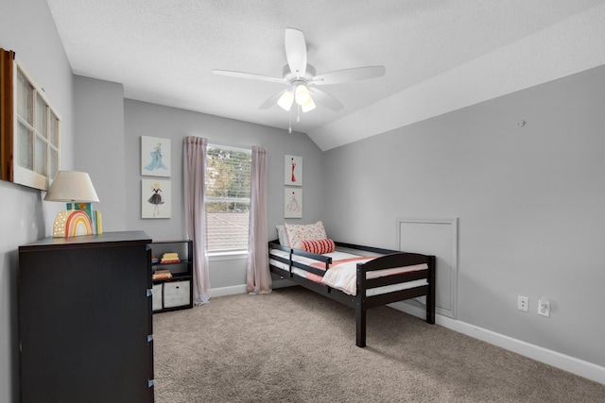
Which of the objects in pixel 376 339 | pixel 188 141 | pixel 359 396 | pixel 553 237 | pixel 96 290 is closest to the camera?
pixel 96 290

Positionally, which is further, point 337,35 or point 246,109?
point 246,109

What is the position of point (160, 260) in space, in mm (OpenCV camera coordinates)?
(-1612, 675, 3309)

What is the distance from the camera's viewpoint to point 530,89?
90.7 inches

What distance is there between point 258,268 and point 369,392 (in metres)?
2.40

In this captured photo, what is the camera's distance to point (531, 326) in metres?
2.26

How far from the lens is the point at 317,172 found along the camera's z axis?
4641mm

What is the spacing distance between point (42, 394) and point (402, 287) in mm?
2525

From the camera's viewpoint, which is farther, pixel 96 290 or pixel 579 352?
pixel 579 352

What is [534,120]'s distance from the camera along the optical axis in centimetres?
229

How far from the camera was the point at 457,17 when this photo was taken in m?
1.81

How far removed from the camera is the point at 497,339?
2457 millimetres

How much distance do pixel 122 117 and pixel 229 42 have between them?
1459 mm

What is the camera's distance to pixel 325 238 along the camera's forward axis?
4160 mm

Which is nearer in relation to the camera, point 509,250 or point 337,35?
point 337,35

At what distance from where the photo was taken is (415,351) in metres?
2.34

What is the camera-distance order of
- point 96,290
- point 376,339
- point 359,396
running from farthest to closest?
point 376,339 > point 359,396 > point 96,290

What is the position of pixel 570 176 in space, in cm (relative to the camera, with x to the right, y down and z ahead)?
(192, -18, 209)

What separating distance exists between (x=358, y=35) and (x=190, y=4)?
110cm

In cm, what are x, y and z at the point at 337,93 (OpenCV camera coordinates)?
(37, -112, 304)

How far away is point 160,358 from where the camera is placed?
7.25 ft

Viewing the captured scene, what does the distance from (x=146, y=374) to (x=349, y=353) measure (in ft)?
5.02

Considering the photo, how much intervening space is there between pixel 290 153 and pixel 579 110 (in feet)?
10.3
